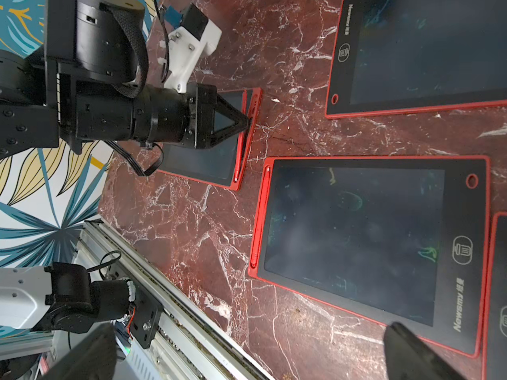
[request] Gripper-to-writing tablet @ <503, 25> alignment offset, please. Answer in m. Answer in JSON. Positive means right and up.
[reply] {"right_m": 0.210, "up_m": 0.097}
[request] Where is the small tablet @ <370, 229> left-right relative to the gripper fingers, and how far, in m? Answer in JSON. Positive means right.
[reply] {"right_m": 0.116}
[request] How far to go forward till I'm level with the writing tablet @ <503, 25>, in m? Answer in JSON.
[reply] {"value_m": 0.193}
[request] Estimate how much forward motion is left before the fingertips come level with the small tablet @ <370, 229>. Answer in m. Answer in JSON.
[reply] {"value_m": 0.152}
